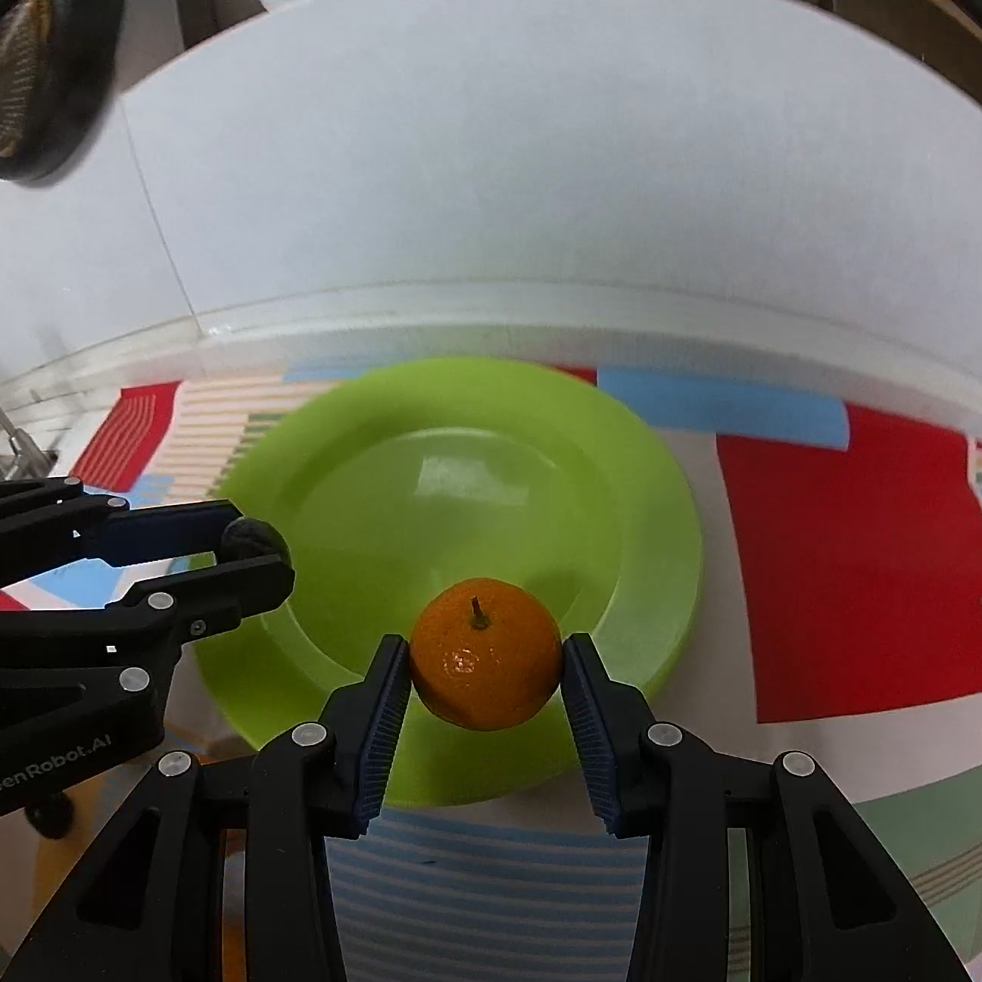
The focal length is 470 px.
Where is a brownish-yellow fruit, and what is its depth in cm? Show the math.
Location: (484, 640)
Opposite edges: (409, 654), (561, 654)
Apparent size = 561 − 409 = 152 px
Real size ≈ 3.7 cm
Distance from the camera = focal length × real size ÷ apparent size = 470 × 3.7 ÷ 152 = 11.4 cm
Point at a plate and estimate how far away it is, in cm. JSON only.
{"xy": [422, 476], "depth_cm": 21.5}
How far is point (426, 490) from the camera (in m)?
0.210
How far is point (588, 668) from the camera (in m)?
0.098
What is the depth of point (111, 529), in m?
0.114
